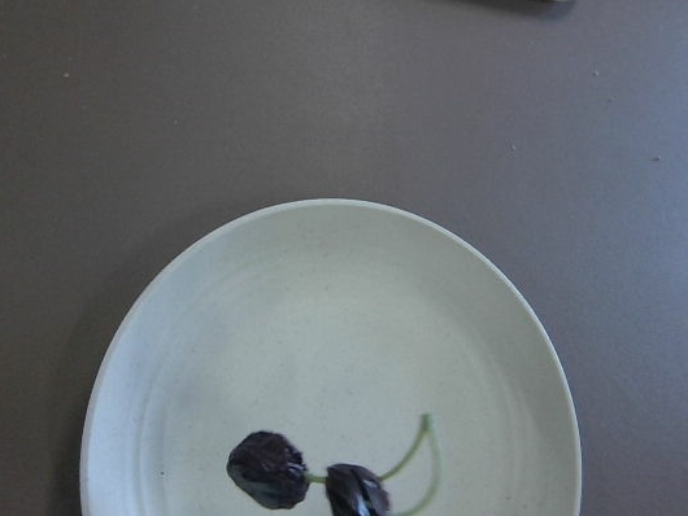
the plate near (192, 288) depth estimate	235 millimeters.
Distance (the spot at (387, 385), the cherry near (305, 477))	65 millimeters.
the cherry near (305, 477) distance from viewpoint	212 millimeters.
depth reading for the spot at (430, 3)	345 millimeters.
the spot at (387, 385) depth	265 millimeters.
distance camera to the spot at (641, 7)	405 millimeters.
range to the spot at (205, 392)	237 millimeters.
